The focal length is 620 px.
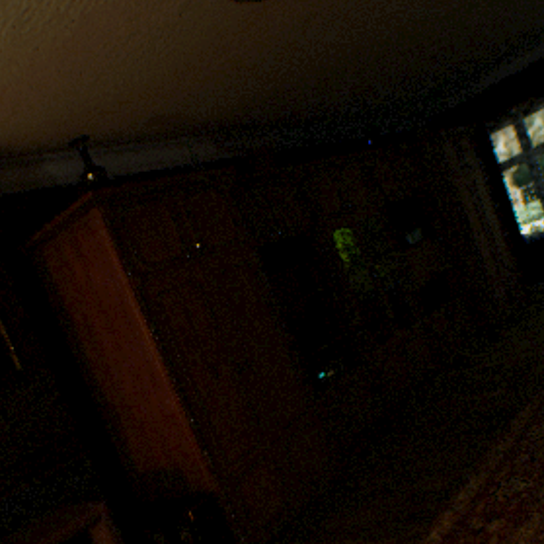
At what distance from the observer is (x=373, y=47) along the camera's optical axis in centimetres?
611

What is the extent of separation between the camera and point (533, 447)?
4158mm

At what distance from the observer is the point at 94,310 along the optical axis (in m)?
4.12

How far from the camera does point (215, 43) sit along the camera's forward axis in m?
4.35

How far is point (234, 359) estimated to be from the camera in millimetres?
4381

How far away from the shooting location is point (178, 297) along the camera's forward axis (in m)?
4.16

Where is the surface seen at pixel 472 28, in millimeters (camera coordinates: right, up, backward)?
(1882, 2275, -7089)

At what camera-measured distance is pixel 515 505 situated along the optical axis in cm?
342

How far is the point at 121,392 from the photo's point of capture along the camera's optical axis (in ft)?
13.6

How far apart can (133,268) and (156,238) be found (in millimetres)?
322

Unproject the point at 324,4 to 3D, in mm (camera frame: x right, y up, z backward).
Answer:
(287, 1683, -4621)

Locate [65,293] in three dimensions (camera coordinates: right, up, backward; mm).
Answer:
(-1462, -167, -4248)

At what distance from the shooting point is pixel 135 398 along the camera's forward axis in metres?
4.08

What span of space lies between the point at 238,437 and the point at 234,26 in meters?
2.61
